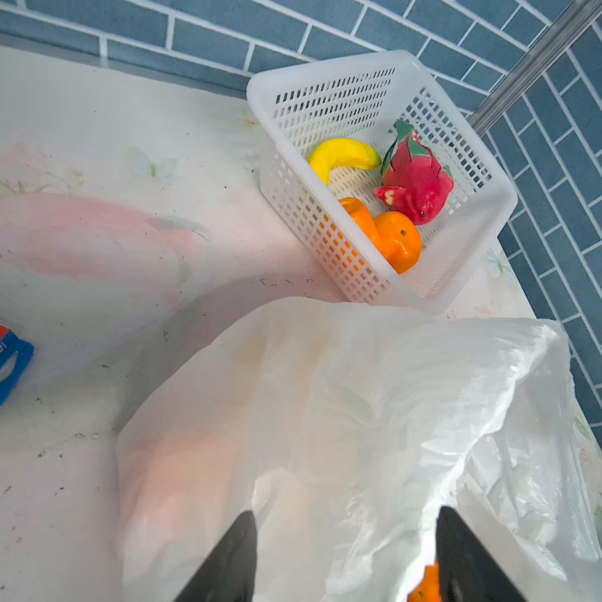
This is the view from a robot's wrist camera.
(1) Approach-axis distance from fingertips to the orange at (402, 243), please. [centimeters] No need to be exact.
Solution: That'd be 33cm.
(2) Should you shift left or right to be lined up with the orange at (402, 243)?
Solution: Right, I think.
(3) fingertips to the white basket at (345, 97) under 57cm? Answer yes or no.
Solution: yes
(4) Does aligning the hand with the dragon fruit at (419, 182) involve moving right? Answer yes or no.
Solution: yes
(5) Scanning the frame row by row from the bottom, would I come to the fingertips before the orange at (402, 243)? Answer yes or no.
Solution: Yes.
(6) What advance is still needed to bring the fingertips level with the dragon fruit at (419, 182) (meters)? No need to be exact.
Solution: Approx. 0.39m.
